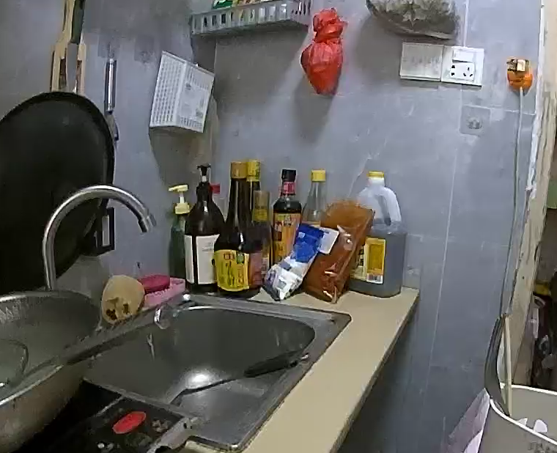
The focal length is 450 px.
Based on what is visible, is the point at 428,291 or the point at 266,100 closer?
the point at 428,291

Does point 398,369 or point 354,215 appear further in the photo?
point 398,369

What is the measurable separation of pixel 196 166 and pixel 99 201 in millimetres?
357

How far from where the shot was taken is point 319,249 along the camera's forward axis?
89.4 cm

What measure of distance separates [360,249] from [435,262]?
0.592 ft

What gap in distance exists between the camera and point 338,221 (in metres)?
0.910

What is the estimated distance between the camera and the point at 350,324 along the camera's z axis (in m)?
0.749

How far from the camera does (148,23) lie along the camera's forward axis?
0.853 metres

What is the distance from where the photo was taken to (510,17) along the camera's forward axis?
79.5 cm

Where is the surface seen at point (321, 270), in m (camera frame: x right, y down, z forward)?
(0.084, 0.087, 0.882)

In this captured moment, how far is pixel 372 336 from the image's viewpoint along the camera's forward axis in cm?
70.1

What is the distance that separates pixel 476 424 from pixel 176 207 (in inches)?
29.49

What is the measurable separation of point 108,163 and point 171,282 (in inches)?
12.43

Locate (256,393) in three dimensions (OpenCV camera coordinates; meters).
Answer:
(-0.035, 0.230, 0.602)

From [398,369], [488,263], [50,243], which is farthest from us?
[398,369]

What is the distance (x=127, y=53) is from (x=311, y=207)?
52.0cm

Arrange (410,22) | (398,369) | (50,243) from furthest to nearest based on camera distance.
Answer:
1. (398,369)
2. (410,22)
3. (50,243)

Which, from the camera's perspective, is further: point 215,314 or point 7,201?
point 215,314

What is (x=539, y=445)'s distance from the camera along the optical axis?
24.2 cm

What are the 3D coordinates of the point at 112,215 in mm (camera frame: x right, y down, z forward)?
(-298, -35, 779)

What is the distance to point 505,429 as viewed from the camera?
26.2 cm

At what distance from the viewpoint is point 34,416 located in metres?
0.283

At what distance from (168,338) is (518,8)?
96.9 cm
